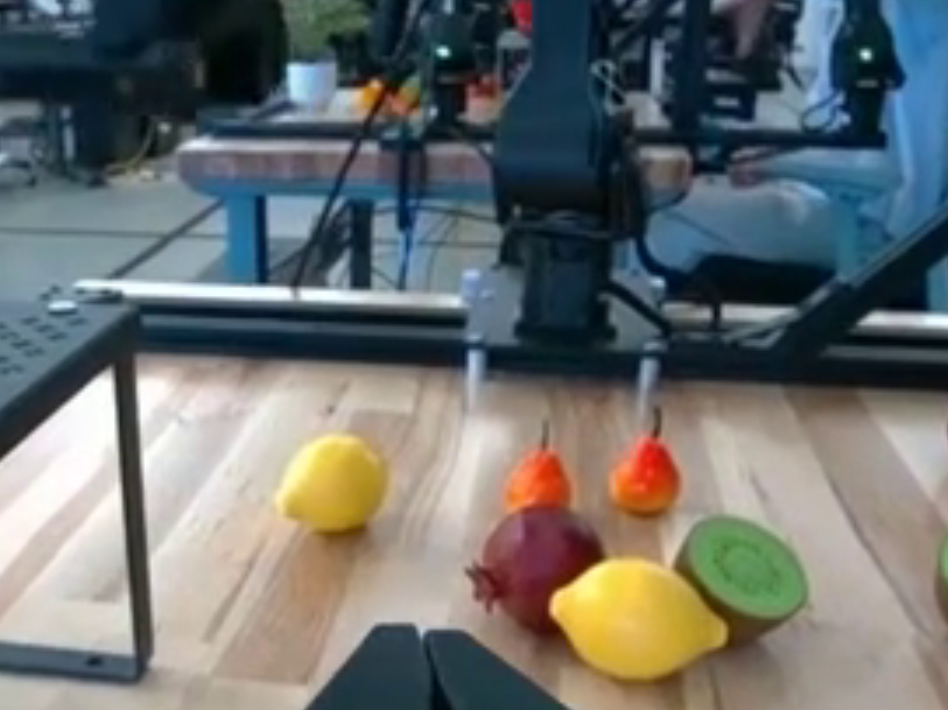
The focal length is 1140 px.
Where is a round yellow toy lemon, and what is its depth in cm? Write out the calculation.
Location: (631, 613)
Edge pixels: (600, 563), (673, 674)
Apparent span = √((673 − 600)² + (674 − 563)²) = 133 px
Physical span ≈ 4.7 cm
Depth = focal length × physical span ÷ apparent span = 1140 × 4.7 ÷ 133 = 40.3 cm
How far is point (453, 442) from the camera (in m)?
0.626
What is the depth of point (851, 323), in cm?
69.6
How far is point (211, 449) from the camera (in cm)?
62.1
